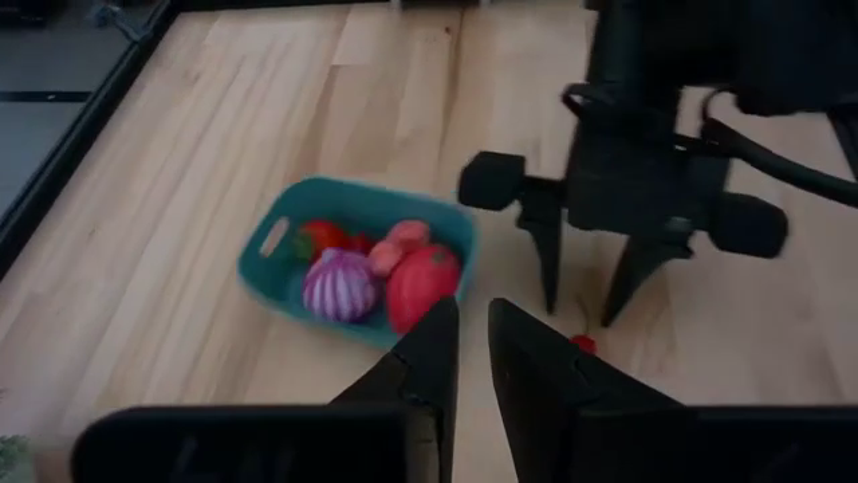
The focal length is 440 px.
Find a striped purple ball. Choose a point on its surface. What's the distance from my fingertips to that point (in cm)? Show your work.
Where the fingertips would meet: at (472, 321), depth ≈ 11.0 cm
Striped purple ball: at (341, 286), depth ≈ 30.3 cm
Forward = object depth - fingertip depth = 30.3 - 11.0 = 19.3 cm
Right of the fingertips ≈ -7.3 cm
Down from the fingertips ≈ 0.9 cm
Total distance = √(forward² + right² + down²) = √(19.3² + (-7.3)² + 0.9²) = 20.7 cm
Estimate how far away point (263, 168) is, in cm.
42.7
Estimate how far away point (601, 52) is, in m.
0.240
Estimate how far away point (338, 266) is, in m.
0.307
